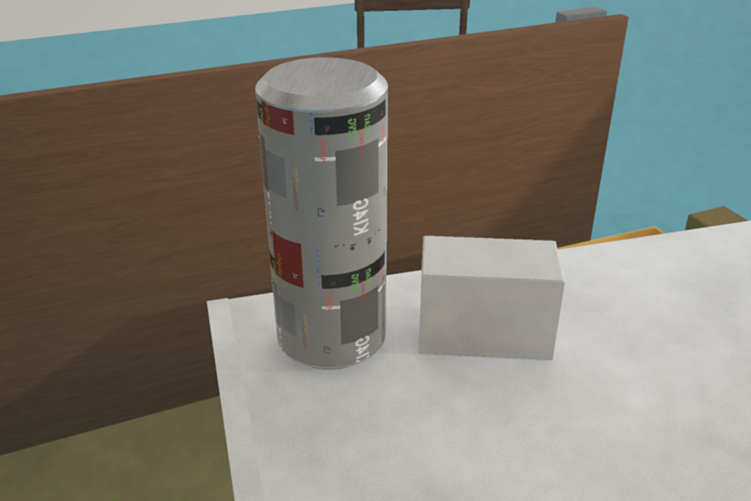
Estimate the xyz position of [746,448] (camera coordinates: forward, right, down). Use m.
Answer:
(0.320, 0.153, 0.082)

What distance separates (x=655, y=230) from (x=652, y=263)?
838 mm

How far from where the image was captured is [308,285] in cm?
33.3

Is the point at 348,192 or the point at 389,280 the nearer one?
the point at 348,192

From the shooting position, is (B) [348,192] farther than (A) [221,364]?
No

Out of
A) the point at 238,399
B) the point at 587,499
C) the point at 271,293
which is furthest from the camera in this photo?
the point at 271,293

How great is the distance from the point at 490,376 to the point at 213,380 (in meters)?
1.038

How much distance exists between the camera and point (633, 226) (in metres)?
2.735

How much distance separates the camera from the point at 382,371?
0.361 metres

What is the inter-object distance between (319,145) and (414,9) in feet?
8.709

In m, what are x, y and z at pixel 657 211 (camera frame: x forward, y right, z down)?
(2.826, 1.028, -0.141)

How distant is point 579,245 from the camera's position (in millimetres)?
1184

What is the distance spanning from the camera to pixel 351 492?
0.301 m

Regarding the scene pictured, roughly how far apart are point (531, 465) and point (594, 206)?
1.235 m

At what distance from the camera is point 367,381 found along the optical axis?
0.355 m

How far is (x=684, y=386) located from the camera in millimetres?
352

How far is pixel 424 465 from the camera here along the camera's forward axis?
31.2cm
